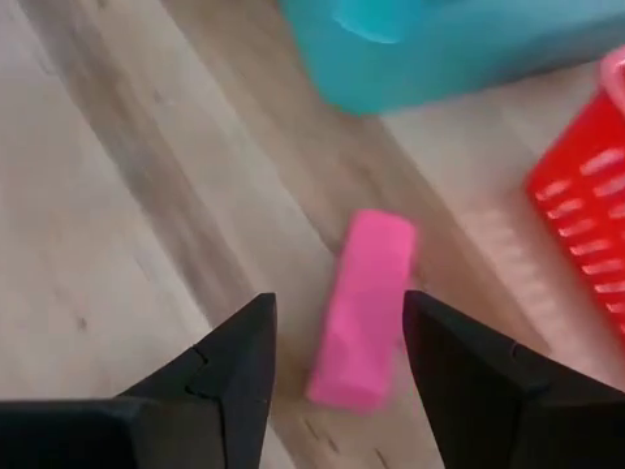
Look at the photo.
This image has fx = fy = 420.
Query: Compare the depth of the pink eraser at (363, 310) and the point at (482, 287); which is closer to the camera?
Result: The pink eraser at (363, 310)
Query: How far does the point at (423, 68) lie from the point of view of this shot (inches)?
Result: 5.1 in
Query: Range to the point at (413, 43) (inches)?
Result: 4.4 in
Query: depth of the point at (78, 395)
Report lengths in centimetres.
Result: 11.7 cm
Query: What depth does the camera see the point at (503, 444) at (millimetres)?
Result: 63 mm
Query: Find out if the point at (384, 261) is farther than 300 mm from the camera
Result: No
